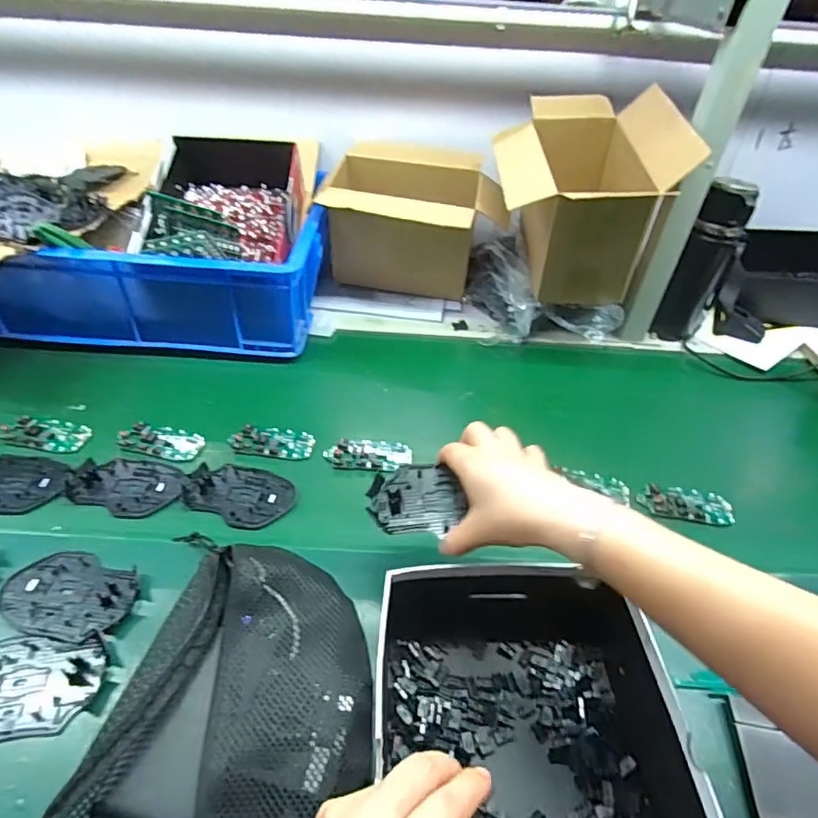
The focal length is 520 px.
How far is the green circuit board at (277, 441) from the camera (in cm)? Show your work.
Endpoints: (229, 438), (314, 448)
True size ≈ 10.0 cm
Size in pixels = sqrt((314 - 229)^2 + (448 - 438)^2) = 86 px
Depth = focal length * true size / size in pixels = 520 * 10.0 / 86 = 60.5 cm
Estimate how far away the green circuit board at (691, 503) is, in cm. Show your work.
Endpoints: (635, 498), (734, 512)
True size ≈ 11.1 cm
Size in pixels = sqrt((734 - 635)^2 + (512 - 498)^2) = 100 px
Depth = focal length * true size / size in pixels = 520 * 11.1 / 100 = 57.7 cm
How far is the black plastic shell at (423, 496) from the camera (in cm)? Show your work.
Endpoints: (366, 508), (468, 508)
True size ≈ 8.7 cm
Size in pixels = 468 - 366 = 102 px
Depth = focal length * true size / size in pixels = 520 * 8.7 / 102 = 44.4 cm
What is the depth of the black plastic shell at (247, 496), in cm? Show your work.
Endpoints: (183, 486), (296, 504)
True size ≈ 12.3 cm
Size in pixels = sqrt((296 - 183)^2 + (504 - 486)^2) = 114 px
Depth = focal length * true size / size in pixels = 520 * 12.3 / 114 = 56.1 cm
